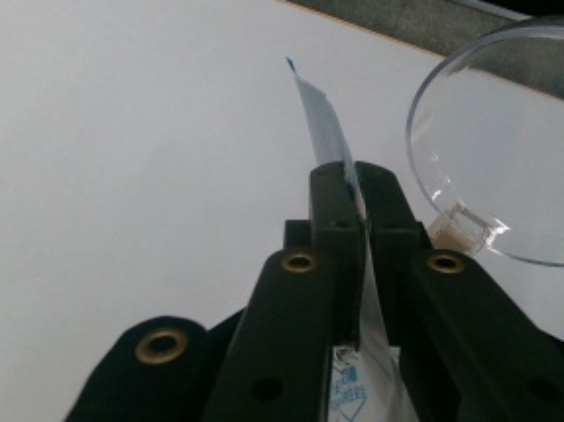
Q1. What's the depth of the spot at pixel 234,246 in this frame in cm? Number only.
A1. 26.2

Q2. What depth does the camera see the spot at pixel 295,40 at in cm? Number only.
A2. 33.9

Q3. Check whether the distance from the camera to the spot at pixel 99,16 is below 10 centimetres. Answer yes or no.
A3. No.

